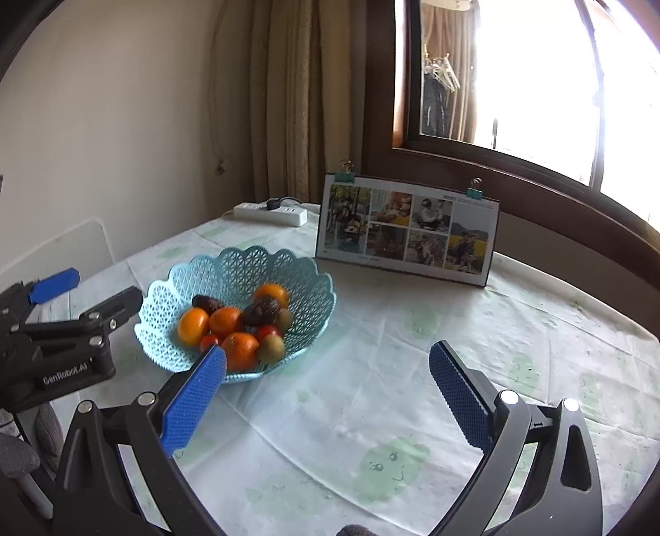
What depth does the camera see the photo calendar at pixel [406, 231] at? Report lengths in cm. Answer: 38.2 centimeters or so.
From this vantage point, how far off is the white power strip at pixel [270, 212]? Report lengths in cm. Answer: 56.0 centimeters, roughly.
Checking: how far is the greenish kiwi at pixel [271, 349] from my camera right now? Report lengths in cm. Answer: It's about 21.4 centimeters away.
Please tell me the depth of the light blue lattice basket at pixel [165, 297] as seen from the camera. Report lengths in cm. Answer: The camera is 26.3 centimeters from the light blue lattice basket at pixel [165, 297].
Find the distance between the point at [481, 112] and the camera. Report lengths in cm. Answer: 68.1 centimeters.
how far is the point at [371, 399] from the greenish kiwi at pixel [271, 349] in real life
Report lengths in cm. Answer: Somewhere around 10.1 centimeters.
